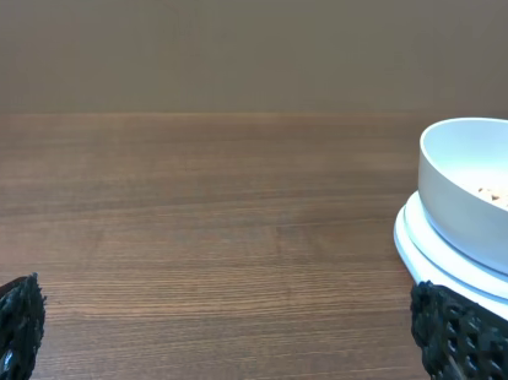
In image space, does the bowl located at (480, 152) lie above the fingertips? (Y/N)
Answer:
Y
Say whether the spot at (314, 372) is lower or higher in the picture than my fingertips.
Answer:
lower
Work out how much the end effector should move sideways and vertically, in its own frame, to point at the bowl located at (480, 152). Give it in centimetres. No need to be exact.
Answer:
right 23 and down 8
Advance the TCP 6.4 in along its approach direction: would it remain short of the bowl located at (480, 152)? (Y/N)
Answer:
Y
